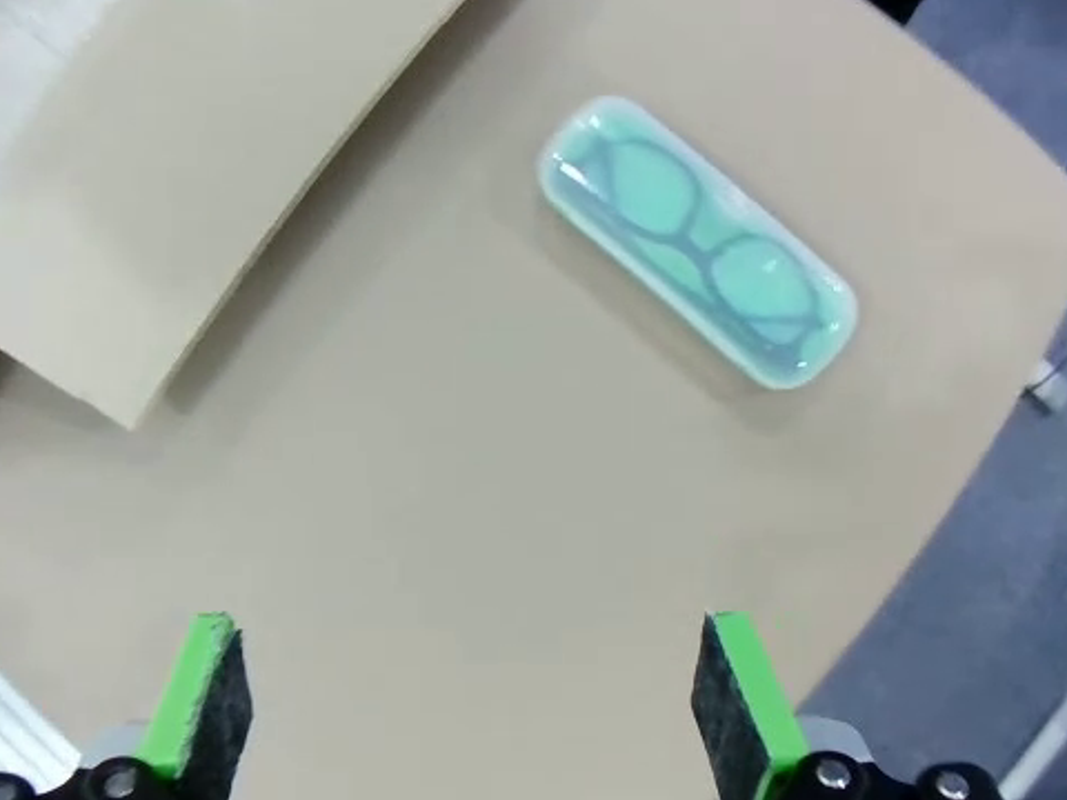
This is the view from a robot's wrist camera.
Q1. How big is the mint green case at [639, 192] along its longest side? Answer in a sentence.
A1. Based on the photo, the length of the mint green case at [639, 192] is estimated at 0.162 m.

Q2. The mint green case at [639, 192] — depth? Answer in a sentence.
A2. From the lens, the mint green case at [639, 192] is about 0.350 m away.

